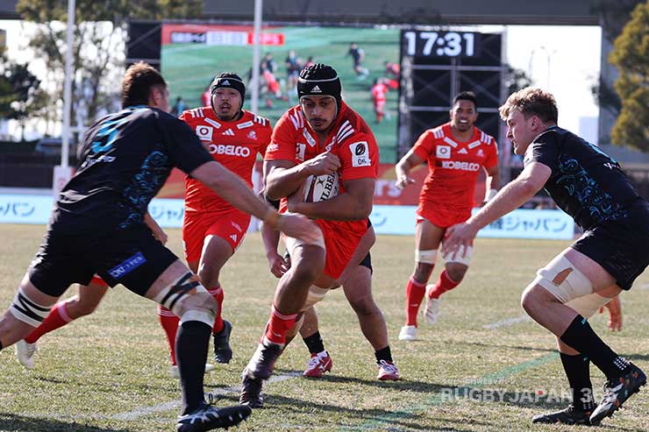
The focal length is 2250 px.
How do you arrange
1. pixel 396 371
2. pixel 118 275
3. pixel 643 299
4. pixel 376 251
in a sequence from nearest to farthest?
pixel 118 275, pixel 396 371, pixel 643 299, pixel 376 251

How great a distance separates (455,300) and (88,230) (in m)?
17.9

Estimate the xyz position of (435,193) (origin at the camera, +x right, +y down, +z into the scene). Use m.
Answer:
(1.10, -0.23, 22.28)

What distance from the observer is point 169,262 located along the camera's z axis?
36.5ft

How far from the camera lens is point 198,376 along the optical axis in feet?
36.4

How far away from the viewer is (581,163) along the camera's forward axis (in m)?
12.9

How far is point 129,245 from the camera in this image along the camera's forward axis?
36.1 feet

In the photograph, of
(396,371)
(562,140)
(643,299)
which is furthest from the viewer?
(643,299)

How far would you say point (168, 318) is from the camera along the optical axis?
50.7ft

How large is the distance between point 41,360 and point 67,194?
547cm

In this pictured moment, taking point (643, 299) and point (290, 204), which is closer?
point (290, 204)

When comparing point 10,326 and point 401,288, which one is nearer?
point 10,326

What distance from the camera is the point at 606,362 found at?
42.2 ft

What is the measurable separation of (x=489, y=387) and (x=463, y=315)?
9978 mm

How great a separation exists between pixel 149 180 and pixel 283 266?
9.74ft

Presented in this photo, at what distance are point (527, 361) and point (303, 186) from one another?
4752 millimetres

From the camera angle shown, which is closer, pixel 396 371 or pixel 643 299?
pixel 396 371

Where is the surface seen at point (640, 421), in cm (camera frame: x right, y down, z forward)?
(184, 120, 1309)

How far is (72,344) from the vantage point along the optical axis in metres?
18.6

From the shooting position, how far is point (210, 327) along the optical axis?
36.9 ft

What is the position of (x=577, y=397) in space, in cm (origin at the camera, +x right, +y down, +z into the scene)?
(148, 106, 1313)

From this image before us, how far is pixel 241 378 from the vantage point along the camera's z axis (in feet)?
51.0

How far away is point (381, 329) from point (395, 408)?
2.52 meters
